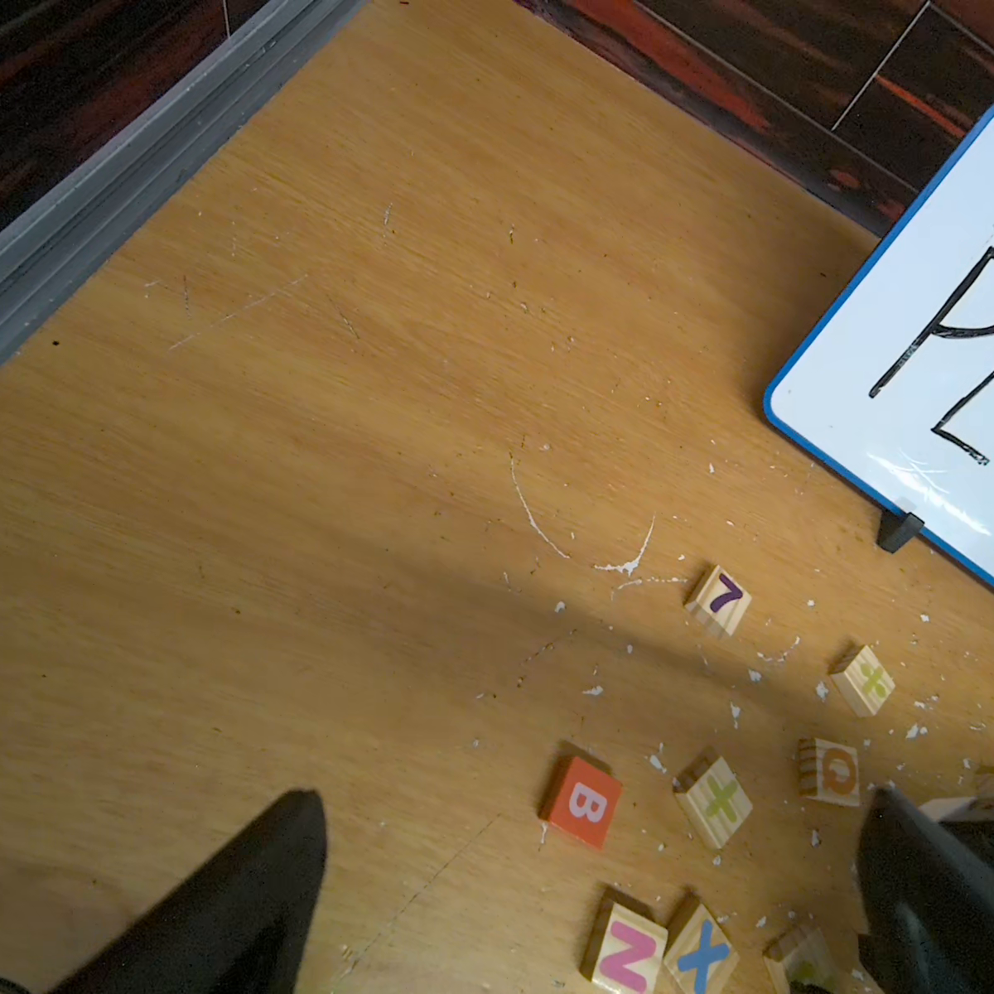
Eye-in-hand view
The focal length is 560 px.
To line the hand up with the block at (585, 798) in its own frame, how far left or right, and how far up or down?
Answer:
The gripper should go 7 millimeters right and 152 millimeters down.
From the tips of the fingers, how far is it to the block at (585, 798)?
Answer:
It's 190 millimeters.
